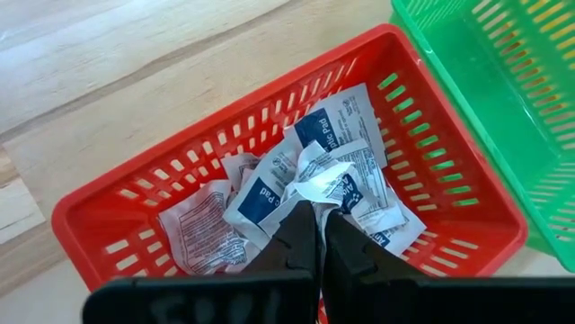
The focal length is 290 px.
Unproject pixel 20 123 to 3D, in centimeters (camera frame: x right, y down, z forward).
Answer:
(-13.5, -2.0, 14.4)

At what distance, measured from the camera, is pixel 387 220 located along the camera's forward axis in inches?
5.98

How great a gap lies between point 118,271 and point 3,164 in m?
0.096

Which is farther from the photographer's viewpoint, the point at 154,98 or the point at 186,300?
the point at 154,98

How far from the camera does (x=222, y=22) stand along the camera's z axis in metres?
0.173

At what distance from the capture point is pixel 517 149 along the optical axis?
0.648 feet

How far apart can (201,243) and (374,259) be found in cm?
9.3

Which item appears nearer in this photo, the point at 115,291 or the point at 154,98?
the point at 115,291

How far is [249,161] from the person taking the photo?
5.59 inches

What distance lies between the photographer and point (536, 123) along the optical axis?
201 mm

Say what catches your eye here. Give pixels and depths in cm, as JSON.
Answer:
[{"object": "red bin", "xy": [109, 209], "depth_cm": 10.7}]

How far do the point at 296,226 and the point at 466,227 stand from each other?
107mm

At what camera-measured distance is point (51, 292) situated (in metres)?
0.137

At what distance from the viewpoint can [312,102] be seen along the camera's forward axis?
0.147m

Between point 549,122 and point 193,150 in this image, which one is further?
point 549,122

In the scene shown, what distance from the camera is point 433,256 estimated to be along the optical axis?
0.141m

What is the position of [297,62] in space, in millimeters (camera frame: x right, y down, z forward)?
(5, -63, 178)
